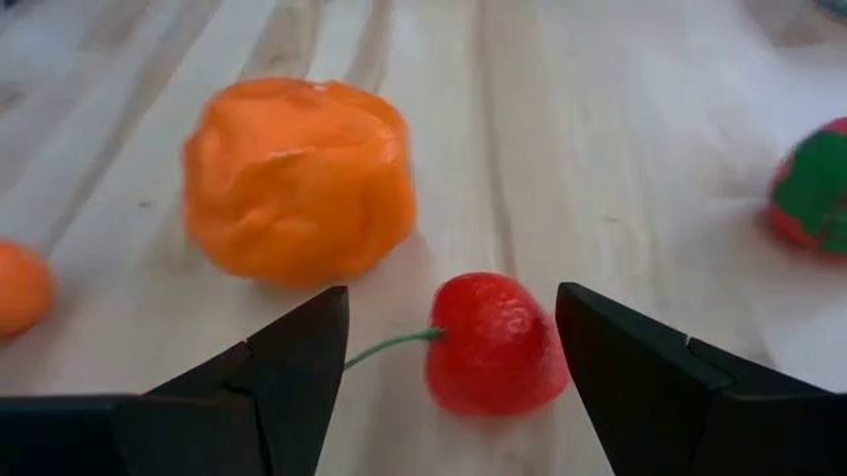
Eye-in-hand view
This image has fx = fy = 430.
[request] Would the small red cherry at pixel 492,347 have to shift right in the image to move horizontally toward the orange at pixel 298,179?
A: yes
B: no
[reply] B
[request] If the orange at pixel 298,179 started tipping sideways toward the small red cherry at pixel 492,347, which side of the orange at pixel 298,179, right or left as the camera sees it, would need a brace?
A: right
B: left
[reply] A
